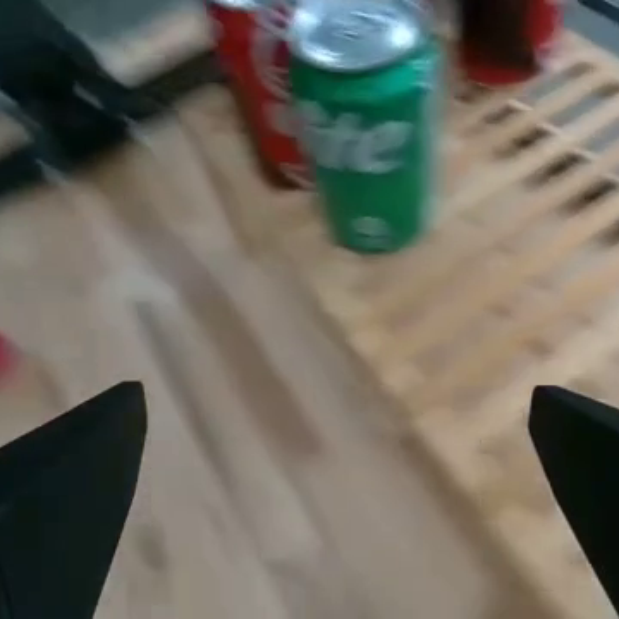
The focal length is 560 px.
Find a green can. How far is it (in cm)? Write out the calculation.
Pixel: (367, 128)
Endpoints: (293, 127), (434, 127)
Size in pixels = 434 - 293 = 141 px
Physical size ≈ 6.2 cm
Depth = focal length × physical size / size in pixels = 560 × 6.2 / 141 = 24.6 cm
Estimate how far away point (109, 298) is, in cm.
54.7
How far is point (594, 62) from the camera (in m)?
0.359
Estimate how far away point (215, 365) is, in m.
0.489
